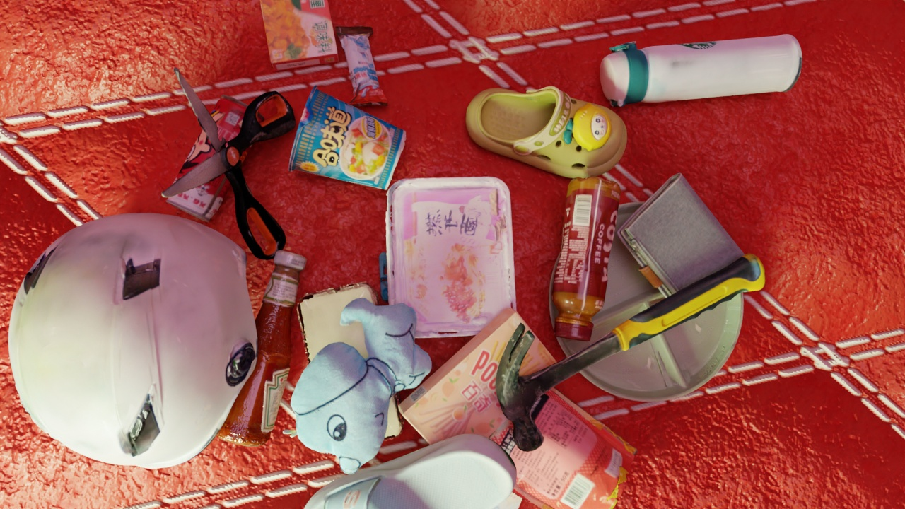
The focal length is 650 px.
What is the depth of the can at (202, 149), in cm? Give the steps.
Edges: (243, 102), (187, 213)
True size across the line of sight ≈ 13.7 cm
Size in the image = sqrt((243 - 187)^2 + (213 - 102)^2) = 124 px
Distance from the camera = focal length * true size / size in the image = 650 * 13.7 / 124 = 71.8 cm
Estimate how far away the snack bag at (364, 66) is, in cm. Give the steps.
Edges: (353, 26), (369, 105)
True size across the line of sight ≈ 9.4 cm
Size in the image = sqrt((369 - 353)^2 + (105 - 26)^2) = 81 px
Distance from the camera = focal length * true size / size in the image = 650 * 9.4 / 81 = 75.4 cm
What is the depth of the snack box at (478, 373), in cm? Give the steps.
Edges: (426, 441), (539, 340)
True size across the line of sight ≈ 15.8 cm
Size in the image = sqrt((539 - 426)^2 + (441 - 340)^2) = 152 px
Distance from the camera = focal length * true size / size in the image = 650 * 15.8 / 152 = 67.6 cm
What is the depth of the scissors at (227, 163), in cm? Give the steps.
Edges: (267, 92), (267, 259)
True size across the line of sight ≈ 17.2 cm
Size in the image = 259 - 92 = 167 px
Distance from the camera = focal length * true size / size in the image = 650 * 17.2 / 167 = 66.9 cm
